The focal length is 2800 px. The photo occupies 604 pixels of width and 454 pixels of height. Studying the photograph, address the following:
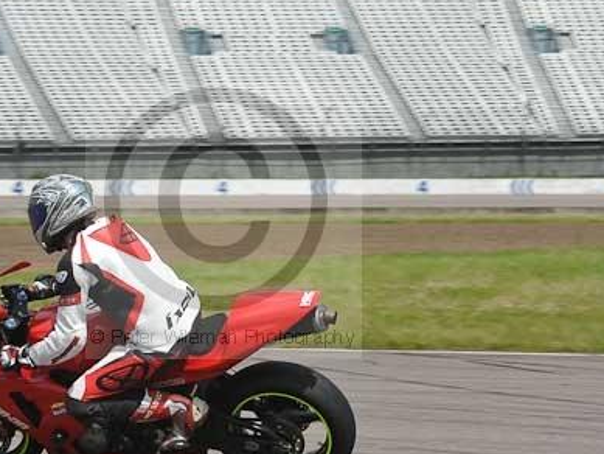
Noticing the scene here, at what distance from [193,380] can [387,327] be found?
16415 millimetres

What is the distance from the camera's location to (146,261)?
43.0 ft

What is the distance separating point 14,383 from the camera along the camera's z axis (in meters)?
13.2

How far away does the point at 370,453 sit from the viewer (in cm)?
1524

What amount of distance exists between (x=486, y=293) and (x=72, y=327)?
21801mm

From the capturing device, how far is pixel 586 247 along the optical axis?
5104 cm

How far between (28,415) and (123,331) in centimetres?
68

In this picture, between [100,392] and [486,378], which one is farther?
[486,378]

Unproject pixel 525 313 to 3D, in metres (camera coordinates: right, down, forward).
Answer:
(2.49, 0.96, 31.37)

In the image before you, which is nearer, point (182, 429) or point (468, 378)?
point (182, 429)

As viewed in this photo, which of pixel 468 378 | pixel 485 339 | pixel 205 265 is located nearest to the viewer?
pixel 468 378

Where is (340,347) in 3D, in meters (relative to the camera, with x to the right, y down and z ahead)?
(0.37, 1.14, 26.62)

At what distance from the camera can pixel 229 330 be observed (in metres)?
13.1

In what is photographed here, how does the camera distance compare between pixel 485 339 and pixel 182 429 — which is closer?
pixel 182 429

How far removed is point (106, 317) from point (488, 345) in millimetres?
14056

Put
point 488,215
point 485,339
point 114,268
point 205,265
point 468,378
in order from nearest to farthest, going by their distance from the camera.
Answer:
point 114,268, point 468,378, point 485,339, point 205,265, point 488,215

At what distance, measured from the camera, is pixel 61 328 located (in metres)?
13.1

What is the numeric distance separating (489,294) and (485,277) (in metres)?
2.98

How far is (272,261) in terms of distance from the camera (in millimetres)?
49538

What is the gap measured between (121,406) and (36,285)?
0.73 m

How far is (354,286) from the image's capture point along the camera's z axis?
3719 cm

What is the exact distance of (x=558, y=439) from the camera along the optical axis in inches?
639

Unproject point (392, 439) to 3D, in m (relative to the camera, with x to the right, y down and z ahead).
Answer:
(0.52, 1.22, 16.18)
